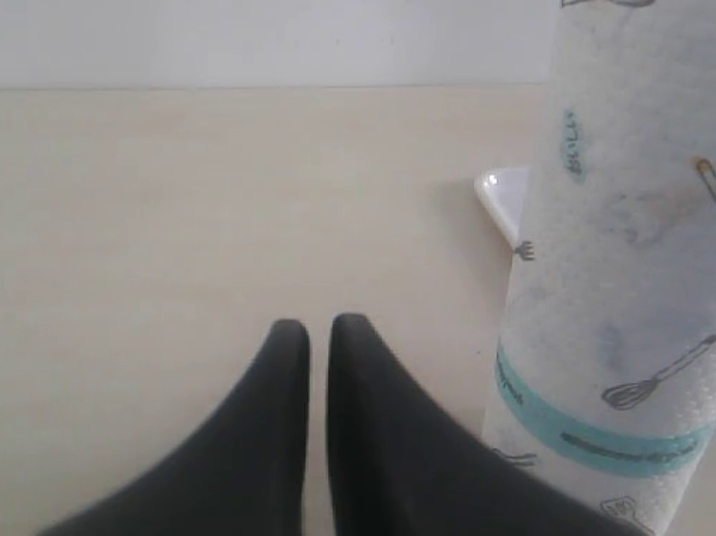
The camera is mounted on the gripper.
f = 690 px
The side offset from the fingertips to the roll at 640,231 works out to 89 mm to the right.
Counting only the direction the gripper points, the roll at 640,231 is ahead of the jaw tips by 82 mm.
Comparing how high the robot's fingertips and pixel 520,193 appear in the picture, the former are lower.
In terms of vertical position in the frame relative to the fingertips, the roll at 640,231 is further up.
